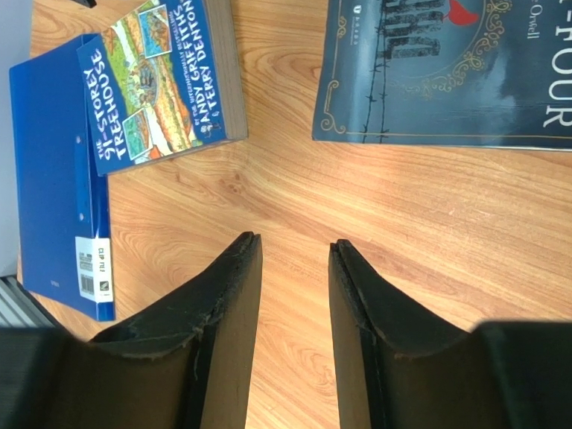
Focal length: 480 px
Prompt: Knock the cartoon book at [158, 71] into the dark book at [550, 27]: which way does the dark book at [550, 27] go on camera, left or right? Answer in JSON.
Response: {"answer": "right"}

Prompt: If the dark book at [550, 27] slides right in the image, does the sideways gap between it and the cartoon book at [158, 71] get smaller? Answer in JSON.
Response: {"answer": "no"}

